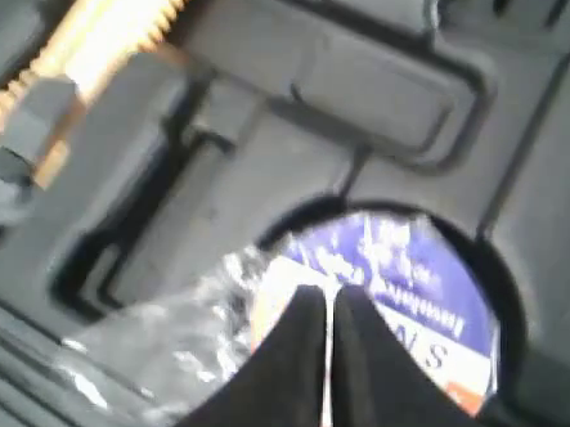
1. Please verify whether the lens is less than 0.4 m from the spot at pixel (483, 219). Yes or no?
yes
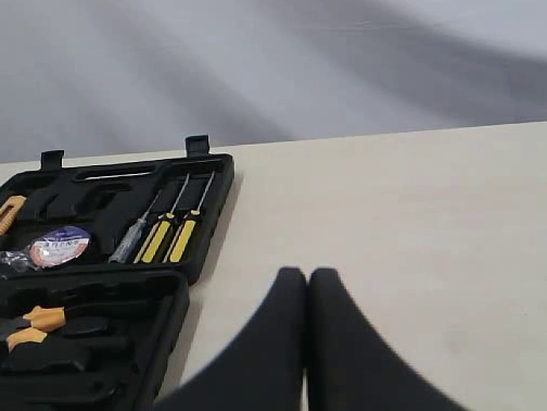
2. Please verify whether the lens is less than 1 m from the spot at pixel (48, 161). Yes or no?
yes
